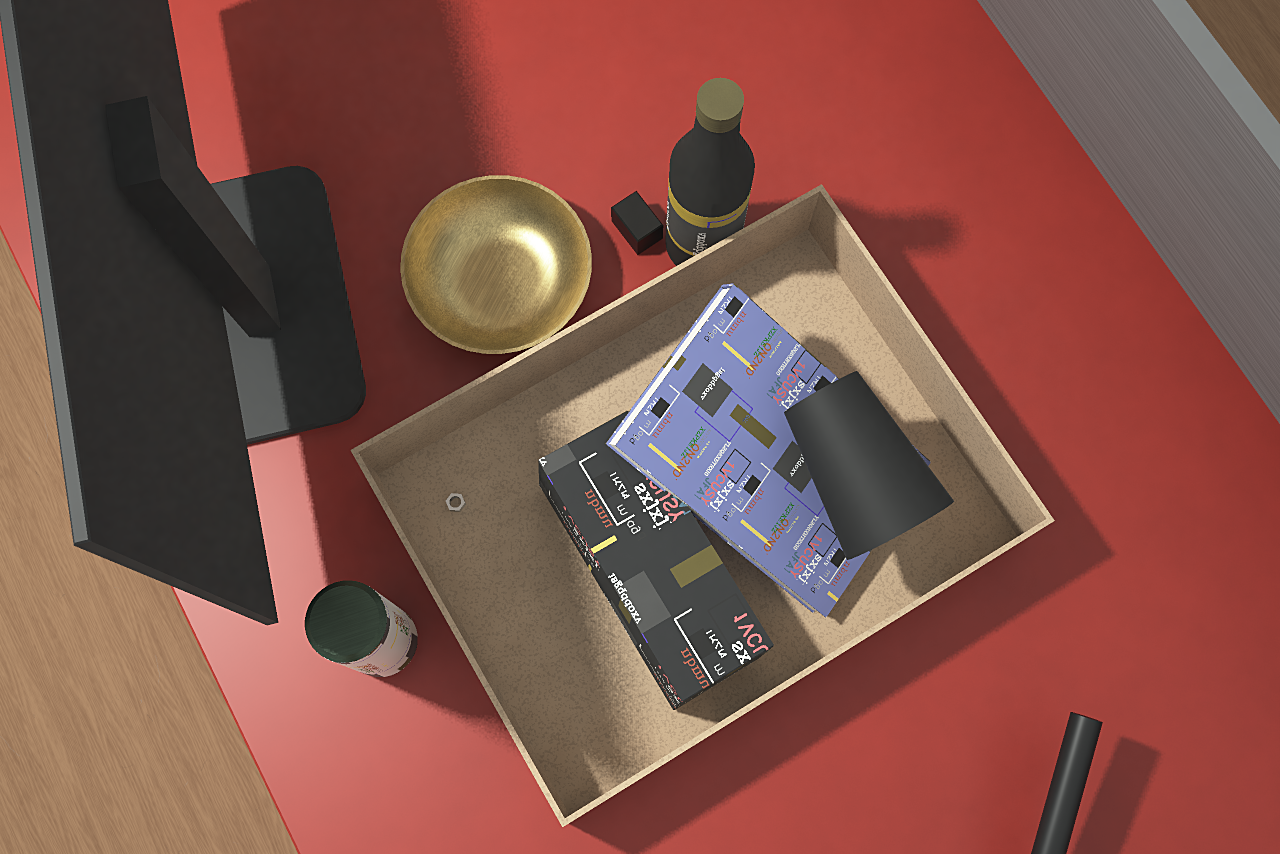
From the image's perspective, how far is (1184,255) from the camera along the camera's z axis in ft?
3.376

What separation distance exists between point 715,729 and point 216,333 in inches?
17.45

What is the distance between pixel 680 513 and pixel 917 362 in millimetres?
221

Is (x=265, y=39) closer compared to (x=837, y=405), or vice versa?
(x=837, y=405)

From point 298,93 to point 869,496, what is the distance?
1.916 feet

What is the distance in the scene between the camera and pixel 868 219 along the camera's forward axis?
3.504 feet

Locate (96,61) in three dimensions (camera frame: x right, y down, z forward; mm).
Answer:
(-326, -219, 792)

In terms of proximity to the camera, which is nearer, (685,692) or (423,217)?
(685,692)

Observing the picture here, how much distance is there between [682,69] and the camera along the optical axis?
110.2 cm

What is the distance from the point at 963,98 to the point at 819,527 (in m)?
0.396

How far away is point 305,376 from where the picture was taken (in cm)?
102.2

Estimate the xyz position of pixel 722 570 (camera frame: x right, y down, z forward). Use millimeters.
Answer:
(58, 100, 921)

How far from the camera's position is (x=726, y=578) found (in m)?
0.920

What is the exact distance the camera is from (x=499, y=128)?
1088mm

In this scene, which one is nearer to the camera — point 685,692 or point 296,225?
point 685,692

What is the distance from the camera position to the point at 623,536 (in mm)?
924

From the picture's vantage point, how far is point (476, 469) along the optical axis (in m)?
1.011

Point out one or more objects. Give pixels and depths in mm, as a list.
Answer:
- bowl (496, 264): 1053 mm
- box (652, 567): 919 mm
